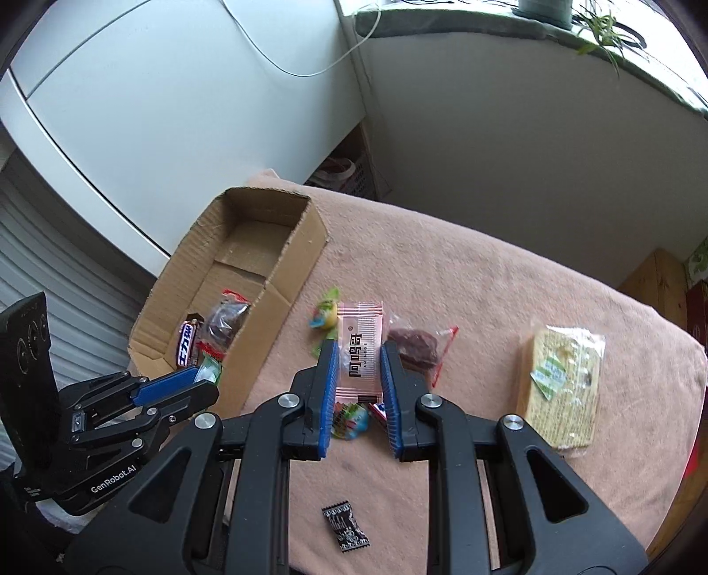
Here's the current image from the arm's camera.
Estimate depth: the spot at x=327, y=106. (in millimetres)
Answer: about 550 mm
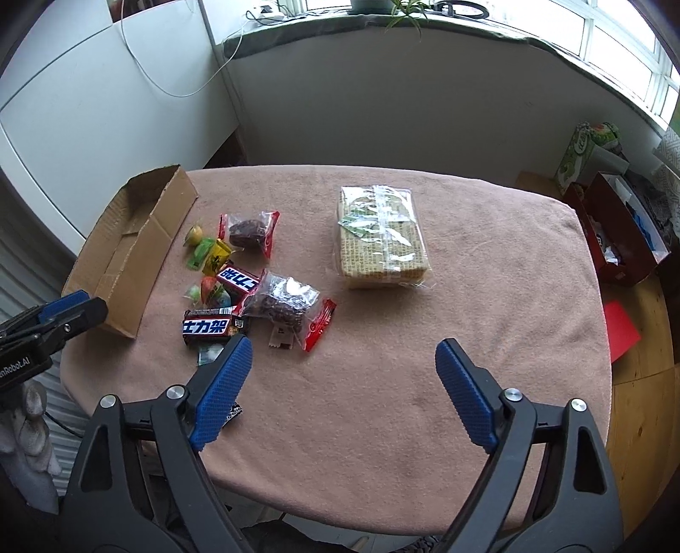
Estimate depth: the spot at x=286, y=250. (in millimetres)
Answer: about 289 mm
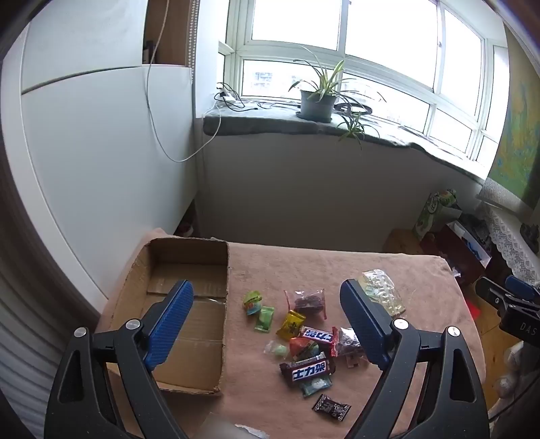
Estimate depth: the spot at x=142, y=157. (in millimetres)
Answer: about 414 mm
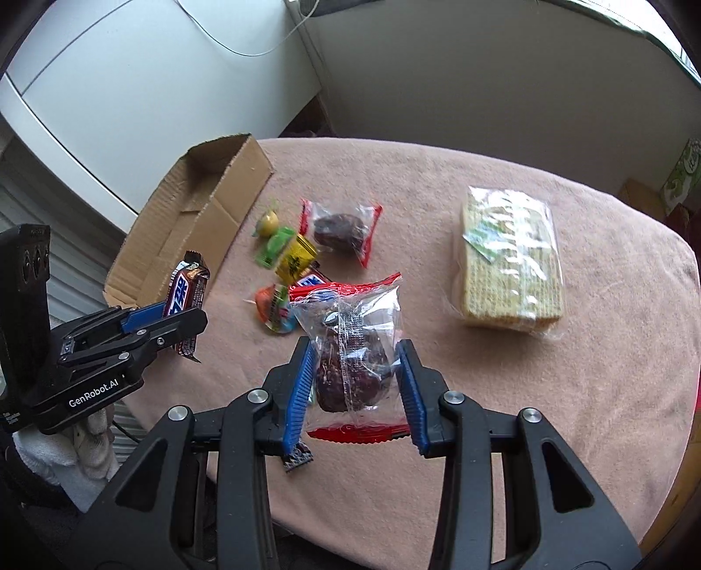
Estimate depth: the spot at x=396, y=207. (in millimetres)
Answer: about 253 mm
